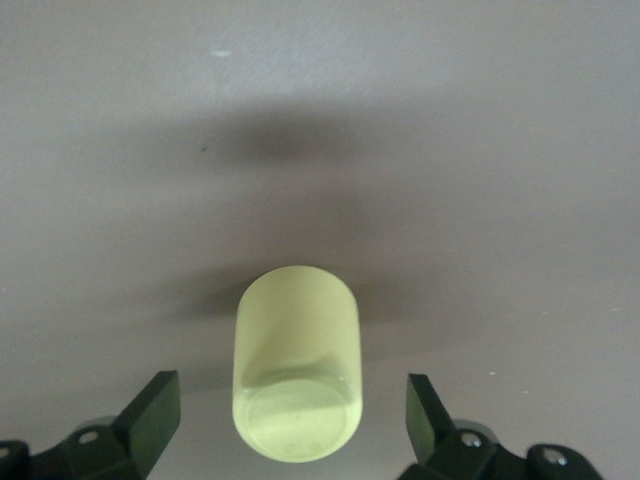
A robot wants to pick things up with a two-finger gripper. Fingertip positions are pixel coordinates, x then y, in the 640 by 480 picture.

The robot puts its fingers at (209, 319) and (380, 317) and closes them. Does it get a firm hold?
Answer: No

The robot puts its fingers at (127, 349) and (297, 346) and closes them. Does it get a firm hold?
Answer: No

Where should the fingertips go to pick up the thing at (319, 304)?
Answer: [[213, 366], [377, 362]]

